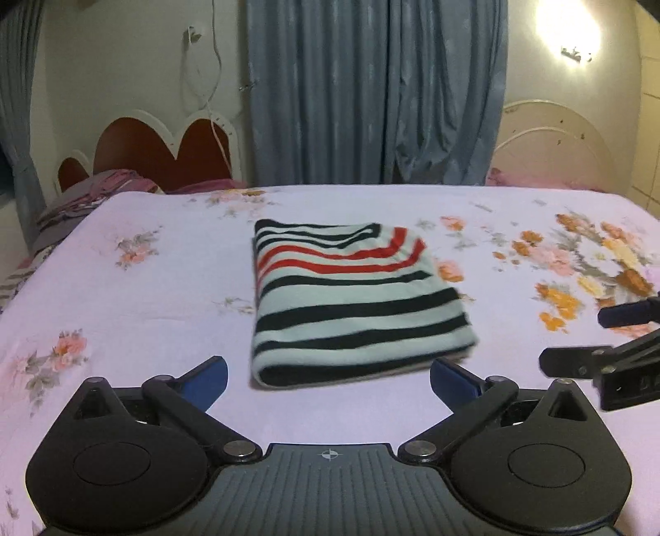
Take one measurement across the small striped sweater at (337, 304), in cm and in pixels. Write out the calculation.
True size ≈ 20.9 cm
Endpoints: (258, 303), (462, 306)
Size in the image = √((462 − 258)² + (306 − 303)²) = 204 px
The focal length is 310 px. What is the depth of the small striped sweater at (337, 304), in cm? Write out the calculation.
Depth = focal length × true size ÷ size in the image = 310 × 20.9 ÷ 204 = 31.8 cm
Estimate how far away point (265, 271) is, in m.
0.350
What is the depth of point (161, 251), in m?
0.454
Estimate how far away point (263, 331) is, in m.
0.280
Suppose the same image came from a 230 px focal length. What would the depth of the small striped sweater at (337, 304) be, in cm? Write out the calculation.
Depth = focal length × true size ÷ size in the image = 230 × 20.9 ÷ 204 = 23.6 cm
